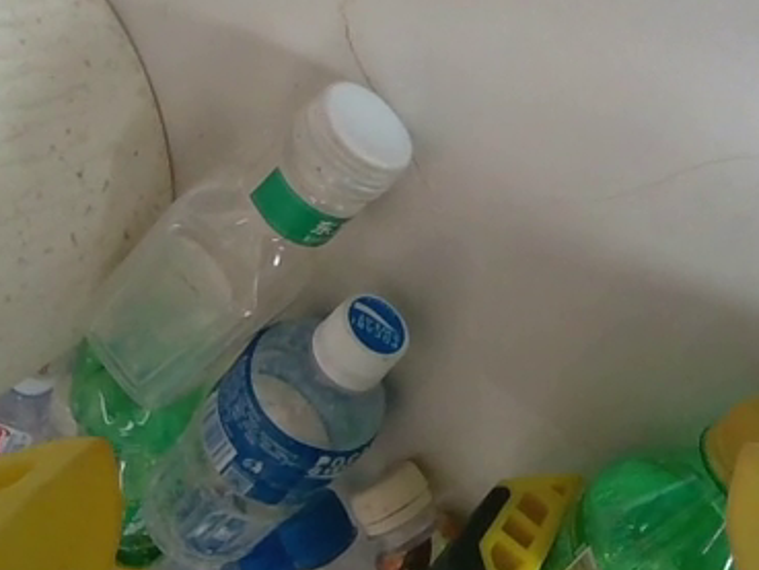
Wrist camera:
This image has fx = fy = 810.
[request] Shifting the gripper to the camera's right: is that moving closer to the yellow cap at pixel <757, 420>?
[reply] Yes.
[request] If this photo were flipped top to bottom, which half would the yellow cap at pixel <757, 420> appear in, right or left?
[reply] Right.
[request] If the image centre were the origin and the x-axis pointed left, would the green bottle at pixel <638, 558>'s x value be negative or positive?
[reply] Negative.
